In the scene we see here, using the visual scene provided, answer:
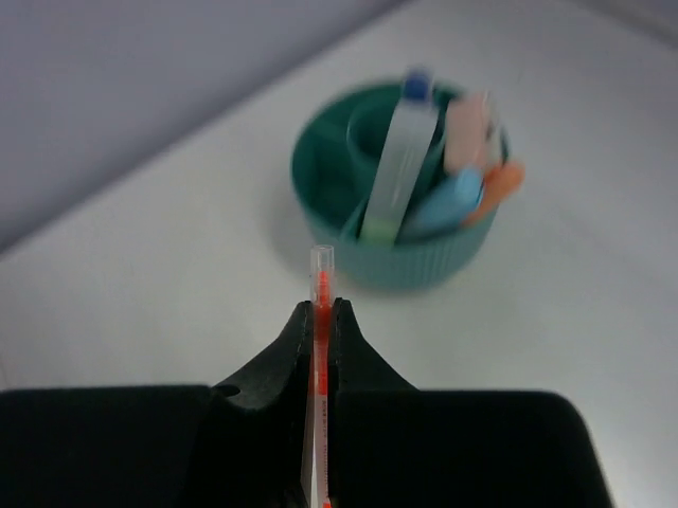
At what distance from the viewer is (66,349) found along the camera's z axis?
36.0cm

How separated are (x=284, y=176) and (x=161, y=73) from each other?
154mm

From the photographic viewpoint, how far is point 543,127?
1.303 feet

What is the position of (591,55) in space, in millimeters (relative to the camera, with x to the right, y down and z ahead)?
(263, -212, 435)

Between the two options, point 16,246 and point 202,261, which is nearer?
point 202,261

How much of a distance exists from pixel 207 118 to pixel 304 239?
20.4cm

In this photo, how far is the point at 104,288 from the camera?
38.5cm

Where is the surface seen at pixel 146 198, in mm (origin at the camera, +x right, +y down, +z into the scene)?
(-201, -61, 430)

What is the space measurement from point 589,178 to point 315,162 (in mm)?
242

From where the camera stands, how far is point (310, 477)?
7.9cm

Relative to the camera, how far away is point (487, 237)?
1.148 ft

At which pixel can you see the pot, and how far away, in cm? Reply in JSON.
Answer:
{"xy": [394, 267], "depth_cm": 27.0}

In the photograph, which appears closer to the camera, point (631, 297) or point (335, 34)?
point (631, 297)

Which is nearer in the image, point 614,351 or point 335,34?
point 614,351

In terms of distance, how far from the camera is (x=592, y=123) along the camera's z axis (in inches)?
15.41

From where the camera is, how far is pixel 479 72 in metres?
0.445

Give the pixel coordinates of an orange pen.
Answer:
[317,278]

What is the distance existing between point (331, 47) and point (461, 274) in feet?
1.086

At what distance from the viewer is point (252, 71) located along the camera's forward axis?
0.461 m
